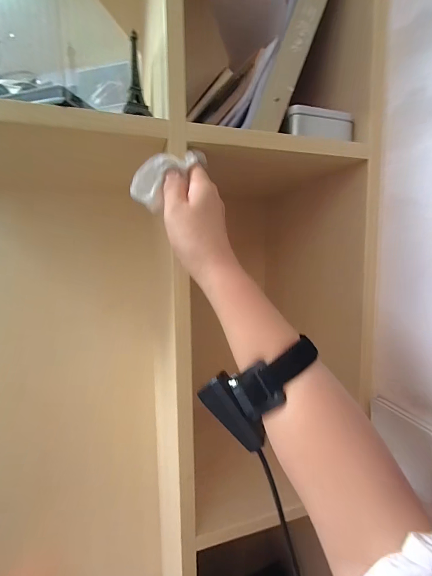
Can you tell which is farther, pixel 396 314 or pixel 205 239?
pixel 396 314

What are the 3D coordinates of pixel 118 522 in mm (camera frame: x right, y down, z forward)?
(-213, 510, 631)

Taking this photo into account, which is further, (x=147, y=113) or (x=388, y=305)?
(x=388, y=305)

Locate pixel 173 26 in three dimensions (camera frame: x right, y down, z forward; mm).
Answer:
(-41, -254, 282)

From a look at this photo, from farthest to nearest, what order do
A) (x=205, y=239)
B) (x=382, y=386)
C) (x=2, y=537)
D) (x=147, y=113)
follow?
1. (x=2, y=537)
2. (x=382, y=386)
3. (x=147, y=113)
4. (x=205, y=239)

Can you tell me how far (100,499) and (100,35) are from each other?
80.5cm

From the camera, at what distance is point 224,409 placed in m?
0.26

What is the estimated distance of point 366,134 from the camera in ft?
1.21

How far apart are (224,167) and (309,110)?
0.722 feet

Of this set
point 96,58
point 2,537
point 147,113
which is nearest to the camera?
point 147,113

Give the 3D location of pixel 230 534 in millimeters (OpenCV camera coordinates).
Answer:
(17, 301, 355)

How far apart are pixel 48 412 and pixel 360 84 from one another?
2.489ft

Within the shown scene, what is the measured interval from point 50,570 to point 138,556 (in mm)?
174

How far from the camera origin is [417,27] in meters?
0.33

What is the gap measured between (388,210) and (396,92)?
14.2cm

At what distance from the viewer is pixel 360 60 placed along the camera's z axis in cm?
36.6

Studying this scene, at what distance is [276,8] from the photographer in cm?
38.6

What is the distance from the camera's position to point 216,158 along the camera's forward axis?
0.54 m

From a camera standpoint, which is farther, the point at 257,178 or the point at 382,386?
the point at 257,178

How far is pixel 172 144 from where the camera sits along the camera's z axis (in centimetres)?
29.4

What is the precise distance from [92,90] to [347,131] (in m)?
0.36

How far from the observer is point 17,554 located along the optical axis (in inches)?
22.38

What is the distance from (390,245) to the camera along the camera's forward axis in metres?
0.37
